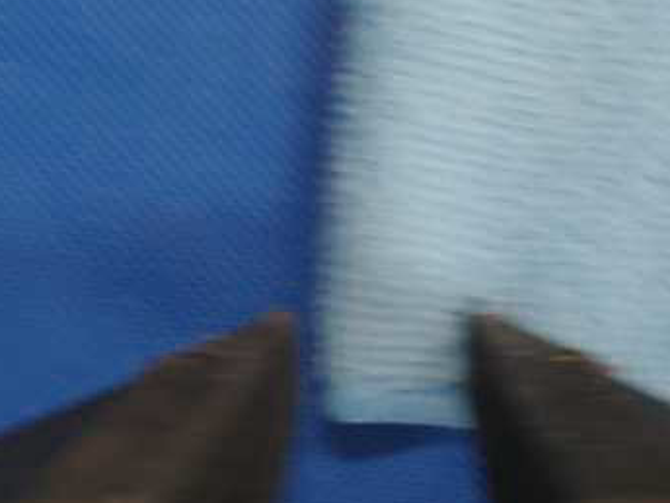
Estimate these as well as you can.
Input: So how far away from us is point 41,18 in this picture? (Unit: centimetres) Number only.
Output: 15.0
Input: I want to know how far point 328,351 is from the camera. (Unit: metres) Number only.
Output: 0.156
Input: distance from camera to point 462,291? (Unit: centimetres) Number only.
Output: 15.6
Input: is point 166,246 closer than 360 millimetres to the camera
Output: Yes.
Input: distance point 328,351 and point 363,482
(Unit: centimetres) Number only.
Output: 2.1
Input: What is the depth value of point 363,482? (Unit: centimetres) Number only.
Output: 16.5
